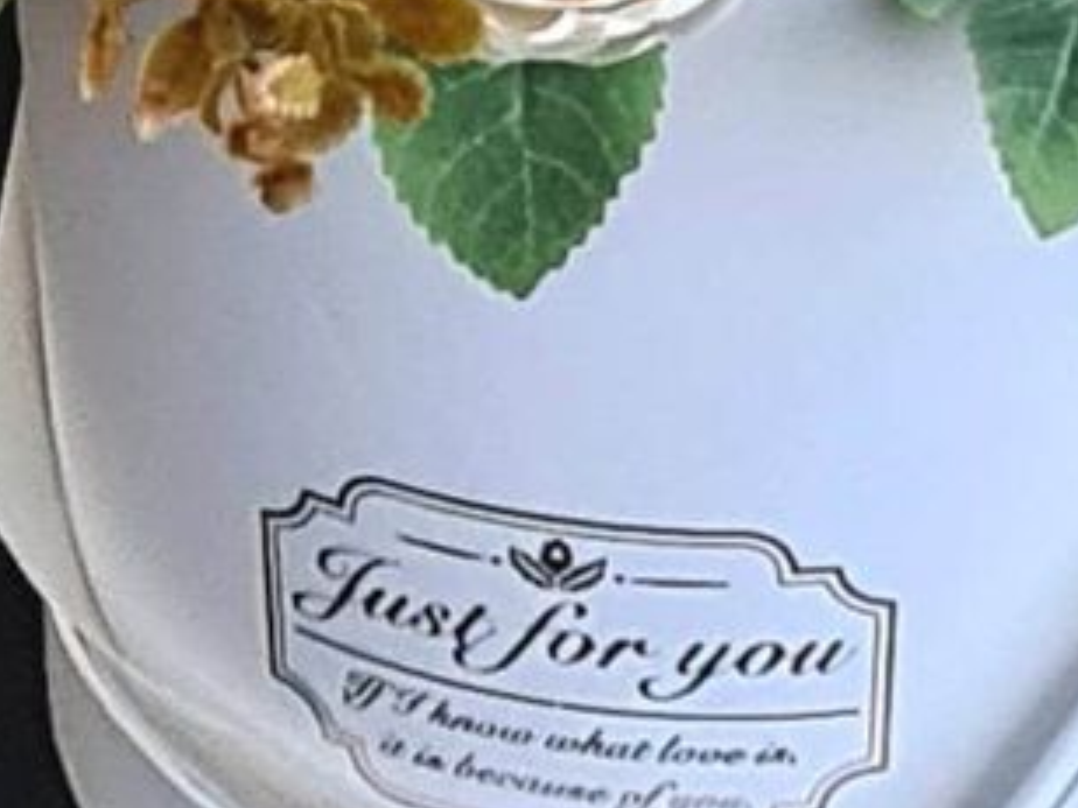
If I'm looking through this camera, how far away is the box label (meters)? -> 0.799 m
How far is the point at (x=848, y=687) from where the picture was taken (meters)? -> 0.799 m
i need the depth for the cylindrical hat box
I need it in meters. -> 0.788 m
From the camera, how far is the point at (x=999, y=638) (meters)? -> 0.804 m
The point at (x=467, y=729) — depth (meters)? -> 0.811 m
